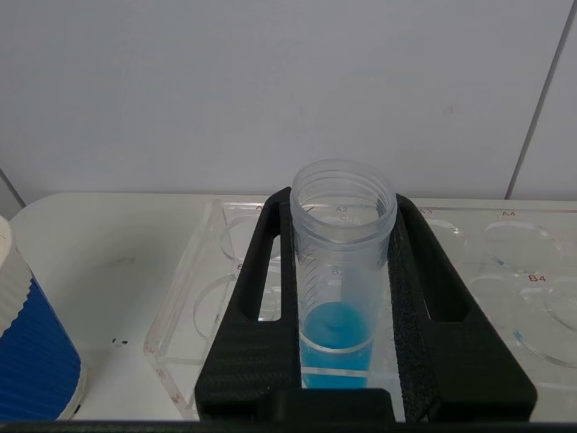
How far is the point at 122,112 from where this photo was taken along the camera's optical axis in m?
0.284

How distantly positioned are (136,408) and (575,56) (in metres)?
0.316

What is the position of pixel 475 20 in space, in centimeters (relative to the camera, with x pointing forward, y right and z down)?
(21.2, 10.6, -11.1)

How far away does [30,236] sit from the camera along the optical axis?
0.308 m

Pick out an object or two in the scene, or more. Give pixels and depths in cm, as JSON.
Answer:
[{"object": "rack", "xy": [556, 282], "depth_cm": 22.8}]

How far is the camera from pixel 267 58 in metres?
0.242

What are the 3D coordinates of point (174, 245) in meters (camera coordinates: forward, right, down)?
(0.302, -0.087, 0.022)

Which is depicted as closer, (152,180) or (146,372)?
(146,372)

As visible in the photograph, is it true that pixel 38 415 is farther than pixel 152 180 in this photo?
No

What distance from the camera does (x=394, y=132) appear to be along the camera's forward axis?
26.5 centimetres

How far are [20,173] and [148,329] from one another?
0.203 m

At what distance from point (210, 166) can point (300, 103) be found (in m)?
0.092

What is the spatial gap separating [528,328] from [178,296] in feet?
0.704

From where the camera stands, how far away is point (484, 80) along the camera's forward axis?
0.234 m

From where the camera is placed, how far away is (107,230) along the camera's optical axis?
0.313 m

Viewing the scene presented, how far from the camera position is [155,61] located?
0.254 metres

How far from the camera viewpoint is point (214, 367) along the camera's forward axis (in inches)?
2.76

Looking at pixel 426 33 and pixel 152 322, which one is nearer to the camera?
pixel 426 33
